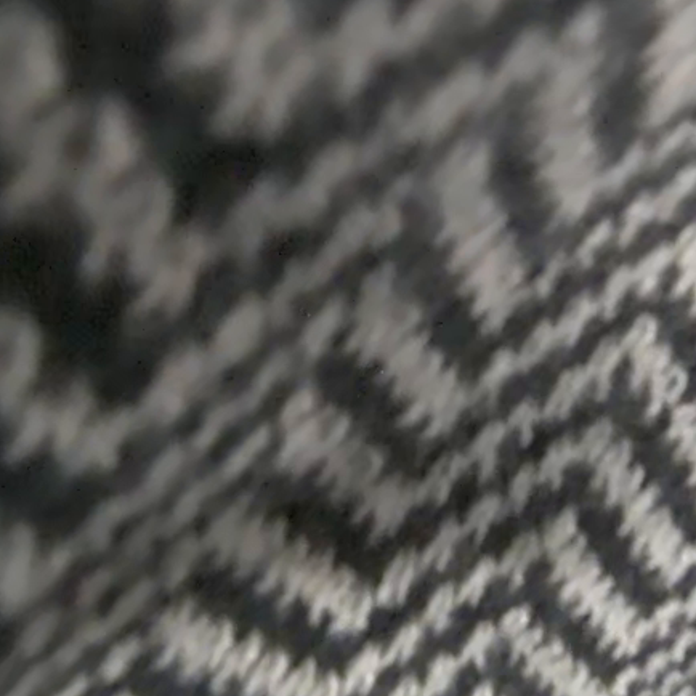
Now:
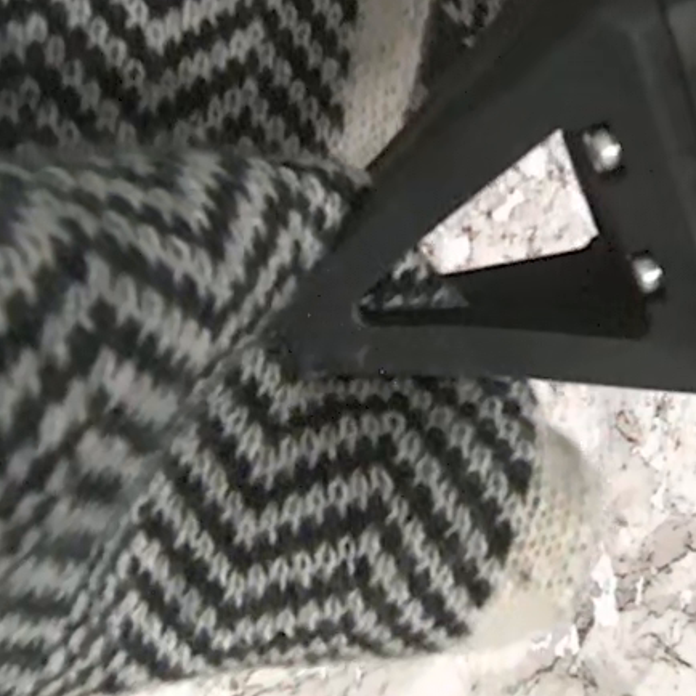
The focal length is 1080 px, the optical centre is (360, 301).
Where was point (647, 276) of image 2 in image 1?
out of view
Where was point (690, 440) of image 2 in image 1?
out of view
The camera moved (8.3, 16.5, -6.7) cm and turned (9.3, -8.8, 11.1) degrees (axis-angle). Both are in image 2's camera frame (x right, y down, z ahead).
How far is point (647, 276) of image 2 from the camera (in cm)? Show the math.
In image 1: out of view, so can't triangulate
Depth by eye ≈ 16.4 cm
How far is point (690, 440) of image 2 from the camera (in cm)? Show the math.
In image 1: out of view, so can't triangulate
Depth by eye ≈ 34.3 cm
